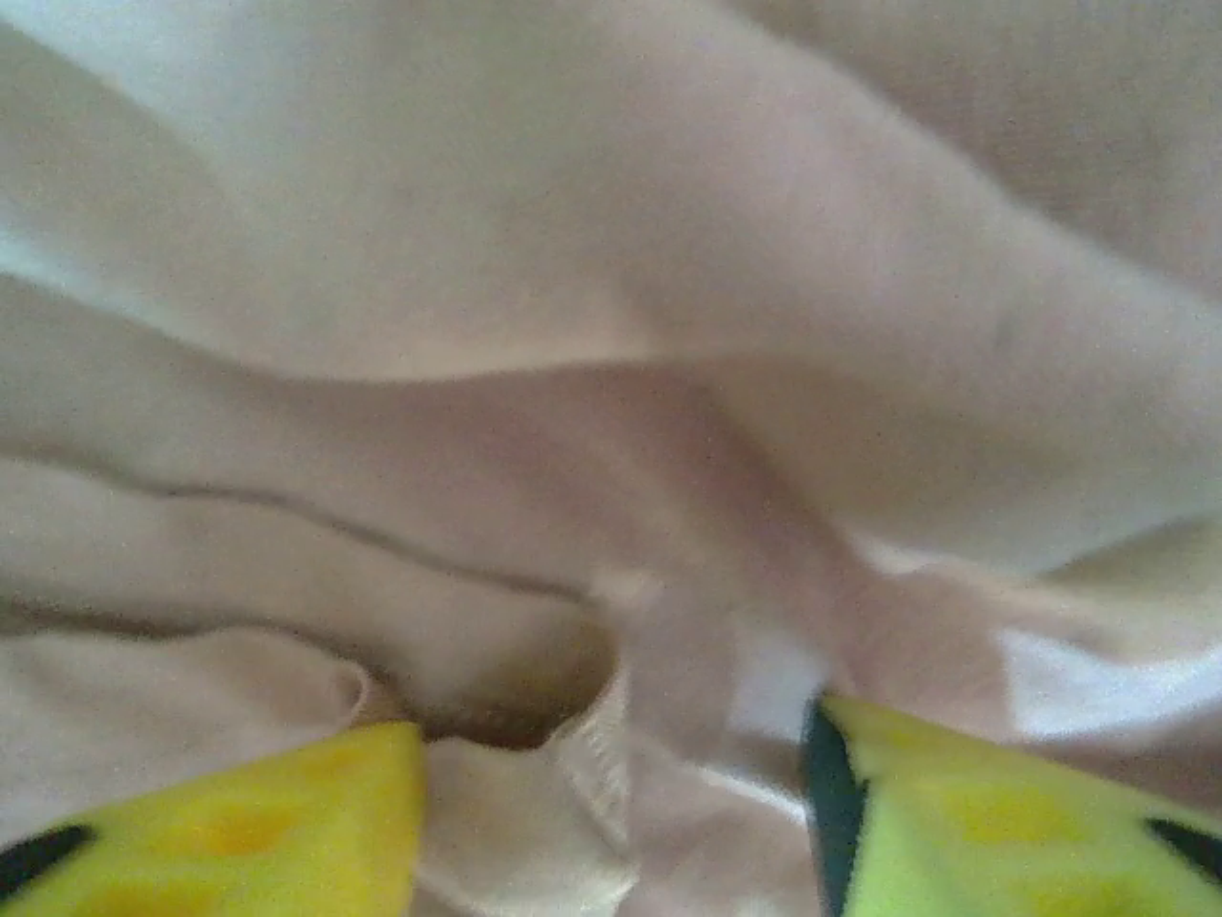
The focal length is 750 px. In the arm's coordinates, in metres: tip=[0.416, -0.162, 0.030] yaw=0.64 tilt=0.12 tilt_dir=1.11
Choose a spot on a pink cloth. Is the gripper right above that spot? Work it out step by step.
Pink cloth: at (575, 287)
Where the gripper would land: (610, 735)
Error right in the image ≈ -0.002 m
Error up in the image ≈ 0.055 m
Image right, in the arm's axes = (cos(yaw), sin(yaw)) = (cos(0.64), sin(0.64)) = (0.802, 0.597)
Image up, in the arm's axes = (-sin(yaw), cos(yaw)) = (-0.597, 0.802)
Move = error right · image right + error up · image up = -0.002 · (0.802, 0.597) + 0.055 · (-0.597, 0.802) = (-0.034, 0.043) m
Target = tip + move = (0.416, -0.162) + (-0.034, 0.043) = (0.382, -0.119) m
Distance to move = √((-0.034)² + 0.043²) = 0.055 m
Lined up (within 0.02 m)? 0.055 ≥ 0.02, so no
